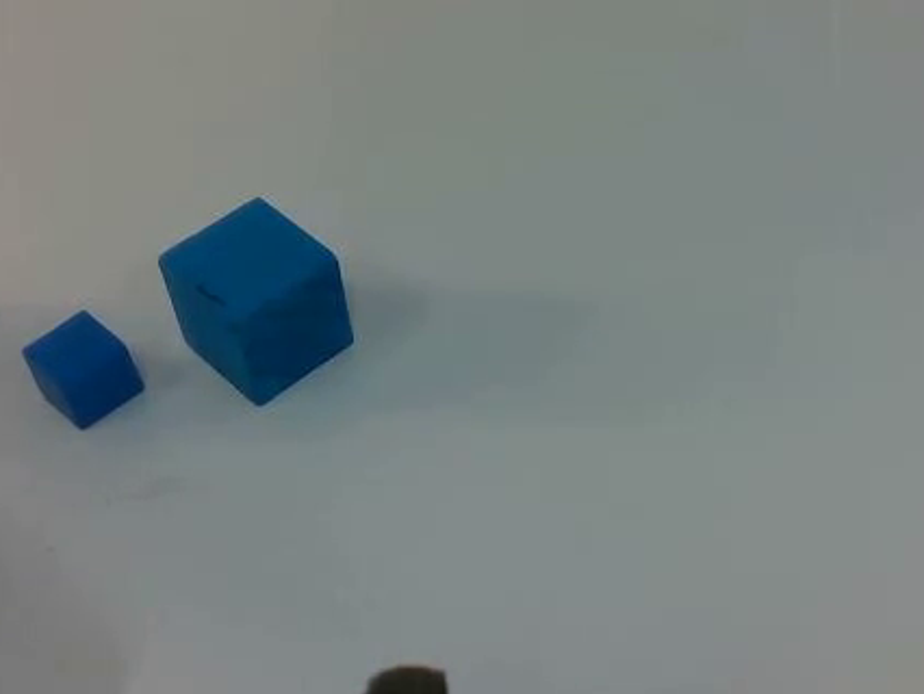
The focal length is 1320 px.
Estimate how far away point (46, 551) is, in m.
0.47
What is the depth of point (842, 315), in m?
0.53
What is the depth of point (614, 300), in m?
0.54
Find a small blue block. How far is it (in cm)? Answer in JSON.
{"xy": [83, 369], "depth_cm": 49.5}
